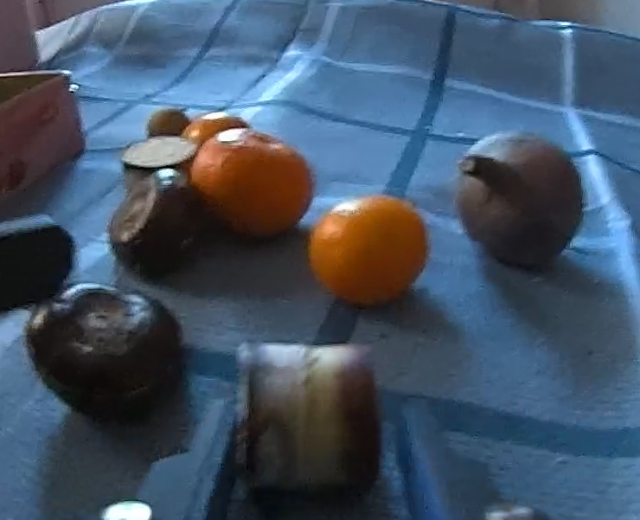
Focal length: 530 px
[request] How much distance separates the camera from the surface at (x=501, y=51)? Use millimeters. Digits only.
[reply] 390
[request] distance camera the surface at (x=163, y=195)
Use millimeters. Digits only.
[reply] 178
[request] I need to know which of the surface at (x=111, y=324) and the surface at (x=598, y=296) is farther from the camera.
[reply] surface at (x=598, y=296)
